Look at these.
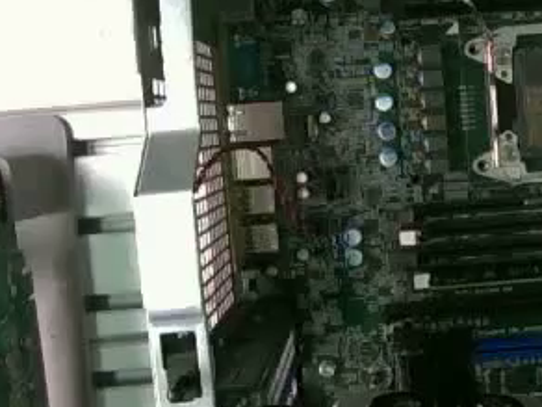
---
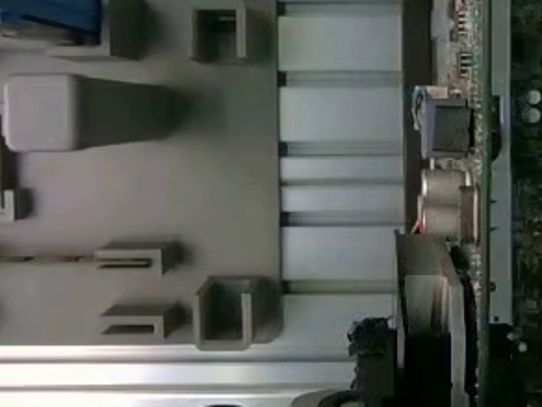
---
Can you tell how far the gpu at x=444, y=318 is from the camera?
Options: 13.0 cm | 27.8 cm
13.0 cm
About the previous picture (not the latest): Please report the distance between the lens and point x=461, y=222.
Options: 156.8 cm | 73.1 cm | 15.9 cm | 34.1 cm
34.1 cm
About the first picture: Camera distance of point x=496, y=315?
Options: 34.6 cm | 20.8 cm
34.6 cm
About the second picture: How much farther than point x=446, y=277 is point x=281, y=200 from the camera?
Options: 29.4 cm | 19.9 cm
29.4 cm
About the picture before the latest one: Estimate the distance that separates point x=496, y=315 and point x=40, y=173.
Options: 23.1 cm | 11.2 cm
23.1 cm
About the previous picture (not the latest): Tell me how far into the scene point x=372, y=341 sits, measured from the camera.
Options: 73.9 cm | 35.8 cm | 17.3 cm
35.8 cm
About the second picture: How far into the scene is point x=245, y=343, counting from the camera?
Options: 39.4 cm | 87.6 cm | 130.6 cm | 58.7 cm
39.4 cm
